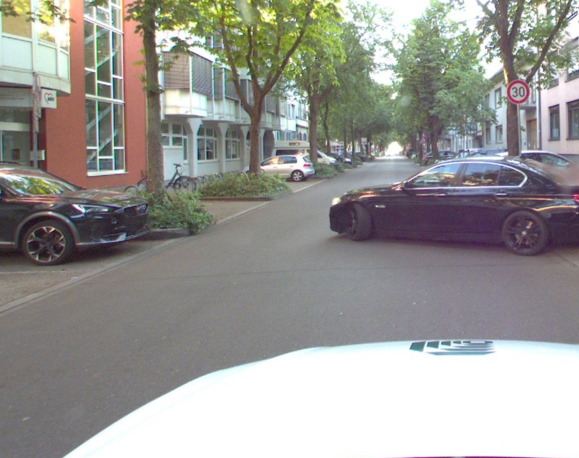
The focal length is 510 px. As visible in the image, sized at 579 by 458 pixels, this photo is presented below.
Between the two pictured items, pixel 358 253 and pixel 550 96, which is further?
pixel 550 96

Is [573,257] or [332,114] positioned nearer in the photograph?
[573,257]

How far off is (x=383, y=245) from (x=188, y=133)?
2288 centimetres

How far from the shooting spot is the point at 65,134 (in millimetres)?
19820

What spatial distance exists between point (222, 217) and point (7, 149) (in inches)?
348

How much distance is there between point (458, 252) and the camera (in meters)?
7.41

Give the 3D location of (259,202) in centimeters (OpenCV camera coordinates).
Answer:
(-77, -88, 1779)

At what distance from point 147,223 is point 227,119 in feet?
71.9

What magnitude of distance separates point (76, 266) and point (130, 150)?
51.1 ft

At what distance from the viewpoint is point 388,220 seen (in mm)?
8454

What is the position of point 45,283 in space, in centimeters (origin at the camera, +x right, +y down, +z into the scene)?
(-291, 60, 800)

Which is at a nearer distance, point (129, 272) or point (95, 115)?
point (129, 272)

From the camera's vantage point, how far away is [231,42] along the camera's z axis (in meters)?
18.9

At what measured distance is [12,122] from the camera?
62.6ft

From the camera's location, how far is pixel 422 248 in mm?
7772

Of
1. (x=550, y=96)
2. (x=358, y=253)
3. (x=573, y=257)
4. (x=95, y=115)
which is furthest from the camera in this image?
(x=550, y=96)

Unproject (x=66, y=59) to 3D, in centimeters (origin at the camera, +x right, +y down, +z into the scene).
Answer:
(-635, -516, 1747)

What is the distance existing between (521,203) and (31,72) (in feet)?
45.6

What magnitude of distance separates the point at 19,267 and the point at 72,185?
6.31 ft

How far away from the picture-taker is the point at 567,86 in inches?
888

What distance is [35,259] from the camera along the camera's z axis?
9.15 m

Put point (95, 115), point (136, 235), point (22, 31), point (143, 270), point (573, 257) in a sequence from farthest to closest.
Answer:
point (95, 115) > point (22, 31) > point (136, 235) > point (143, 270) > point (573, 257)

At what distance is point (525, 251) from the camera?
6945mm
